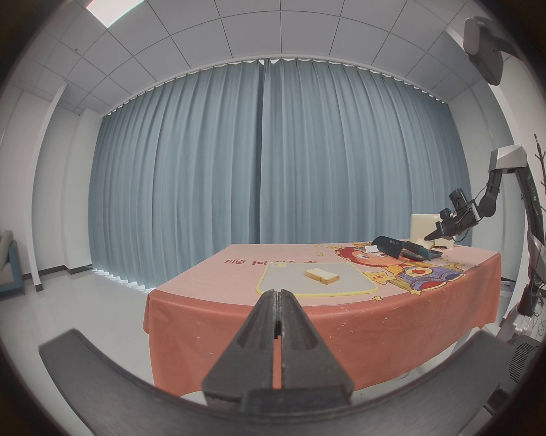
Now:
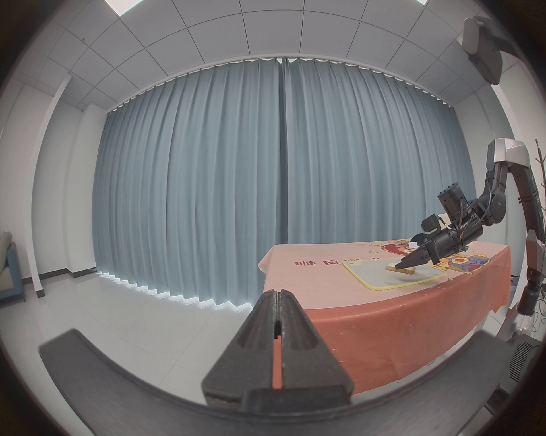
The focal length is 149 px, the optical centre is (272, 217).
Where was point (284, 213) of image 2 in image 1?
[258, 213]
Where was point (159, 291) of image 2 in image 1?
[146, 287]
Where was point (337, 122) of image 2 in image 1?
[315, 121]
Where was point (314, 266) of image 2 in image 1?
[239, 264]
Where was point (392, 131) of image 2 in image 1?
[375, 129]
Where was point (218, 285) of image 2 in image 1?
hidden
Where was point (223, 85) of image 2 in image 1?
[206, 89]
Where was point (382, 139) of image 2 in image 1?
[364, 137]
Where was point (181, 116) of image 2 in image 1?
[167, 120]
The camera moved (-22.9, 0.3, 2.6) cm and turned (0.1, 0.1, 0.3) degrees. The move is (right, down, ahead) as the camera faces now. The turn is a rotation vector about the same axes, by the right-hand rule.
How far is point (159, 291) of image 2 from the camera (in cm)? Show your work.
In image 1: (146, 287)
Lens distortion: too large to triangulate
Estimated depth ≈ 131.5 cm
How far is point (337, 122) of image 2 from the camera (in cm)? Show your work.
In image 1: (315, 121)
Lens distortion: too large to triangulate
Estimated depth ≈ 125.1 cm
